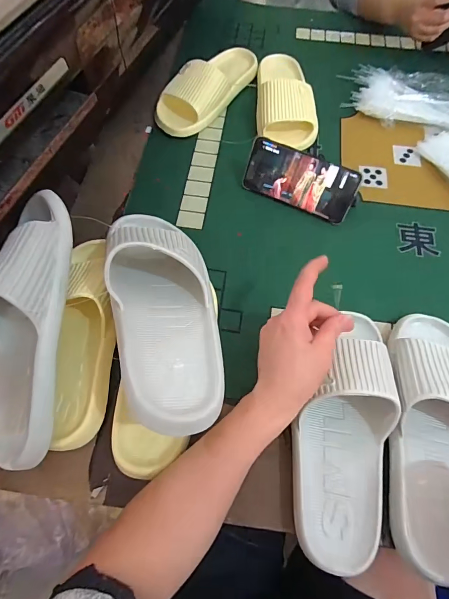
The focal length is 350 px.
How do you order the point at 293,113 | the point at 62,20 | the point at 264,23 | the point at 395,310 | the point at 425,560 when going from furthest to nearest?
the point at 264,23 > the point at 293,113 > the point at 395,310 > the point at 62,20 > the point at 425,560

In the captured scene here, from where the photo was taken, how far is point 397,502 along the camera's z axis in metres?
0.341

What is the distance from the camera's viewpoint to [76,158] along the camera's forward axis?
1.613ft

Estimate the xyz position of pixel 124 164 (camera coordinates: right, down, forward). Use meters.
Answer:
(-0.169, -0.228, 0.593)

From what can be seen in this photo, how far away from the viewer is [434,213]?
53.3cm

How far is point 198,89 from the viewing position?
588 mm

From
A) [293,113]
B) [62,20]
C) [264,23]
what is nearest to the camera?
[62,20]

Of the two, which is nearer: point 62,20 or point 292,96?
point 62,20

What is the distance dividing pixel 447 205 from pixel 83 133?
553 mm

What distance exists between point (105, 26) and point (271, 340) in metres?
0.420

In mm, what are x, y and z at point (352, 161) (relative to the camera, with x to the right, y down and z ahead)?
(214, -230, 587)

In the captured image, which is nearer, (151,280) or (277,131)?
(151,280)

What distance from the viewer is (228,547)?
18.15 inches

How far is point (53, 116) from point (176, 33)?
0.445 metres

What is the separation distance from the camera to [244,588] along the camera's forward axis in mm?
440

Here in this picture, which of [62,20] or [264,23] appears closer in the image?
[62,20]

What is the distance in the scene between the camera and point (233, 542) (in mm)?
466

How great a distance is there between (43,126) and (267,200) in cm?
31.1

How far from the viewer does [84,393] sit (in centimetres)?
37.8

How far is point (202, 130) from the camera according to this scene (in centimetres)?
60.9

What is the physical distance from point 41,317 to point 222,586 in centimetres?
39.3

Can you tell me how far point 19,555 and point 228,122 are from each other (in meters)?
0.746

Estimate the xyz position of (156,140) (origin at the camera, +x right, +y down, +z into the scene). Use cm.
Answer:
(-11.7, -27.2, 60.2)
